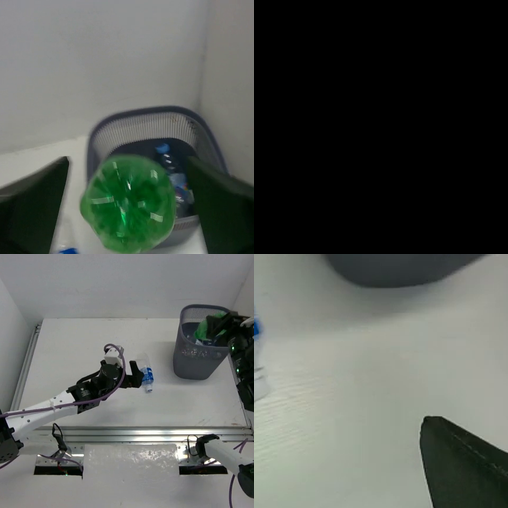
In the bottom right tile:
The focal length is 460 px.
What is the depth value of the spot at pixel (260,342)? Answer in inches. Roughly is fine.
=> 16 inches, roughly.
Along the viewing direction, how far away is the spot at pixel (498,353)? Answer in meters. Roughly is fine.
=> Looks like 0.60 meters.
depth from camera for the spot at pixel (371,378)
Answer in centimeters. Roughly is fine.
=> It's about 48 centimeters away.
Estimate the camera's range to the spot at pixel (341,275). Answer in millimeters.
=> I'd say 488 millimeters.
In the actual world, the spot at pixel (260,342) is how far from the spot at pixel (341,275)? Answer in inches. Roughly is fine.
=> That's roughly 5 inches.
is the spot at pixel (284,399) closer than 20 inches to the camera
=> Yes.
